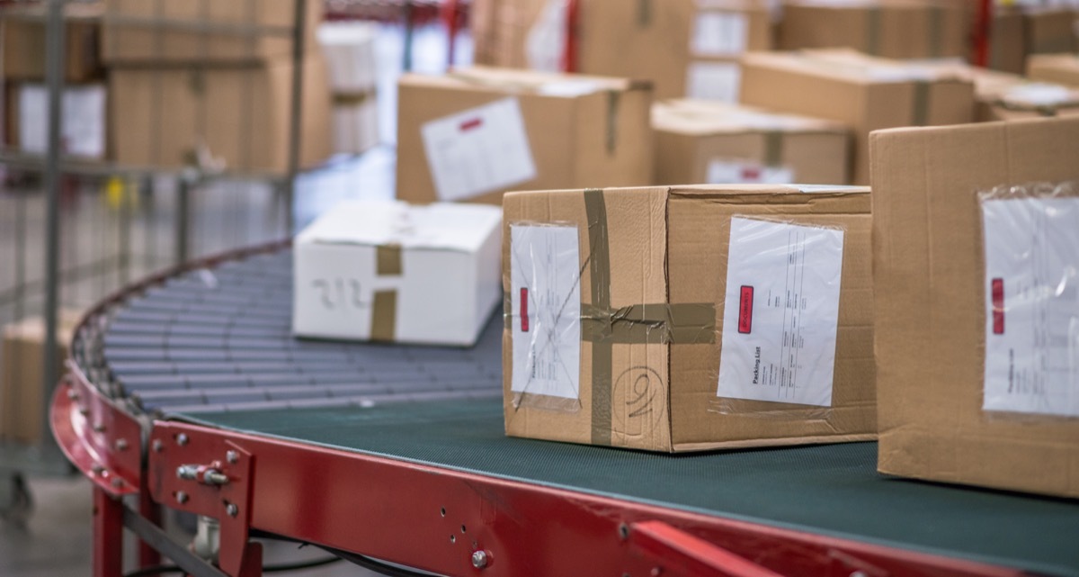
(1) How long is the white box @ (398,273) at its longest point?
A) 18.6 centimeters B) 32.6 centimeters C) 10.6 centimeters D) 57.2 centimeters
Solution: B
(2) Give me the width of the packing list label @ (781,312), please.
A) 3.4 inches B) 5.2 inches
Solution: B
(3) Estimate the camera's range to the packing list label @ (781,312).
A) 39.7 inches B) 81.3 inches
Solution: B
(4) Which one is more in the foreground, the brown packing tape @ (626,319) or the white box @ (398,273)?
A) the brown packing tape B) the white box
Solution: A
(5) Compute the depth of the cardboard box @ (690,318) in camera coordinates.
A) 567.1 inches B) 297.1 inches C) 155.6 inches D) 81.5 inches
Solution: D
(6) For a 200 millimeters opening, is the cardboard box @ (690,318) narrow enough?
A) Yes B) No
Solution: B
